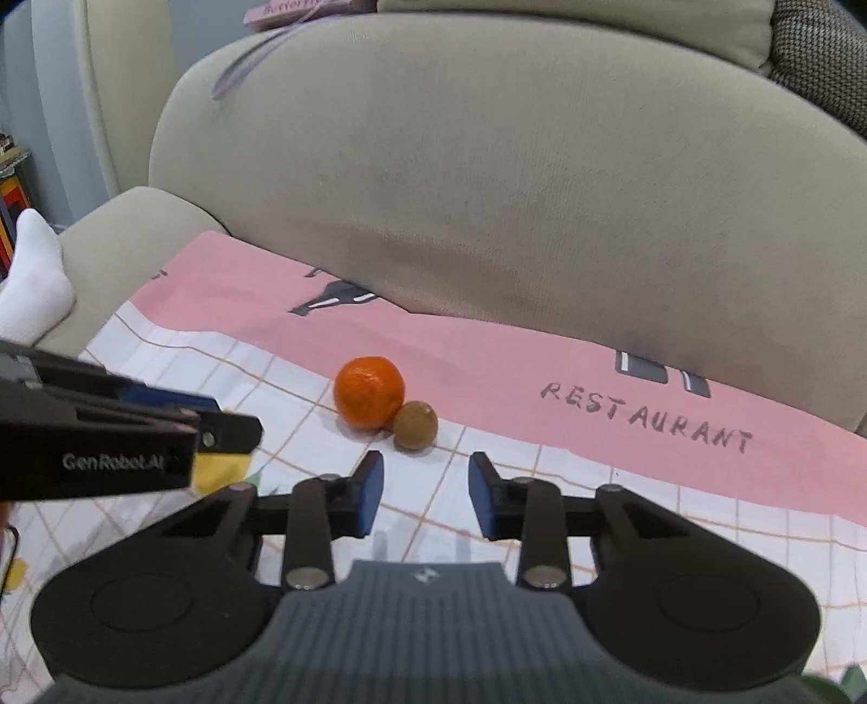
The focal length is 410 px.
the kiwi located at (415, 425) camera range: 23.3 cm.
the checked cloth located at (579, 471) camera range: 22.5 cm.
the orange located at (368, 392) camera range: 23.2 cm.
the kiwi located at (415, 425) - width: 2.7 cm.
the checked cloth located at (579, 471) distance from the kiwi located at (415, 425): 10.2 cm.
